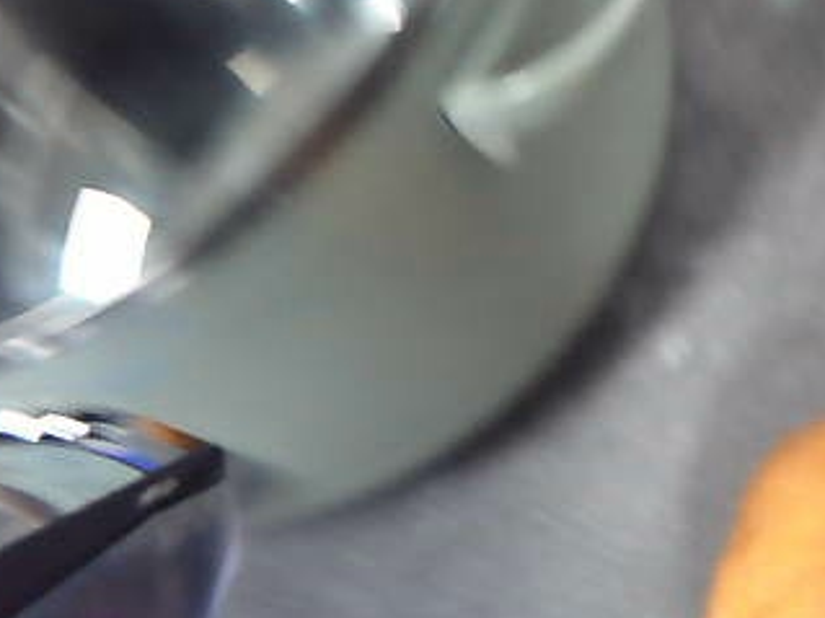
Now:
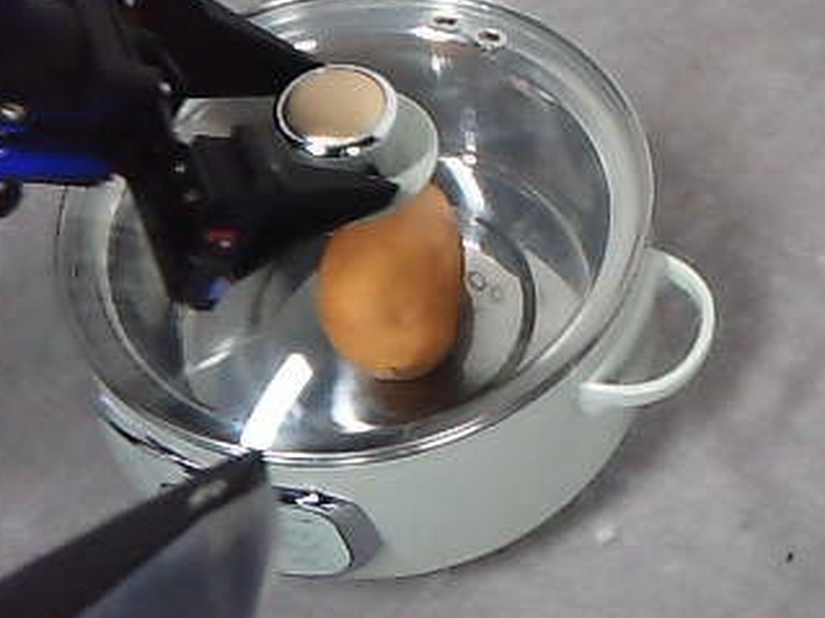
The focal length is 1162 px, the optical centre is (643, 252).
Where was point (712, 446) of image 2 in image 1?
[821, 171]
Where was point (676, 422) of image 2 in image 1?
[757, 154]
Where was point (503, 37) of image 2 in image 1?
out of view
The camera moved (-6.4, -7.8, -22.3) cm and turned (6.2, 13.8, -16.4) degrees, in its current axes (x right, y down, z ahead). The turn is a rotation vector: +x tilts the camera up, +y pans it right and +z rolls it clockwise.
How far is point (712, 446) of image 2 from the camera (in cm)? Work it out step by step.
Same point in image 1: (821, 171)
Lens distortion: small
Corrected for the turn = (821, 171) rotated by (-6.2, -13.8, 16.4) degrees = (541, 309)
Parallax in x = 541 - 712 = -171 px
Pixels from centre = 541 - 643 = -102 px
Depth = (focal length × move right - pixels from centre × move ahead) / parallax = (1162 × (-6.4) - (-102) × (-22.3)) / (-171) = (-7436.8 - 2274.6) / (-171) = -9711.4 / (-171) = 56.8 cm
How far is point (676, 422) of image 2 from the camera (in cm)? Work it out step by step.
Same point in image 1: (757, 154)
Lens distortion: small
Corrected for the turn = (757, 154) rotated by (-6.2, -13.8, 16.4) degrees = (484, 275)
Parallax in x = 484 - 676 = -192 px
Pixels from centre = 484 - 643 = -159 px
Depth = (focal length × move right - pixels from centre × move ahead) / parallax = (1162 × (-6.4) - (-159) × (-22.3)) / (-192) = (-7436.8 - 3545.7) / (-192) = -10982.5 / (-192) = 57.2 cm
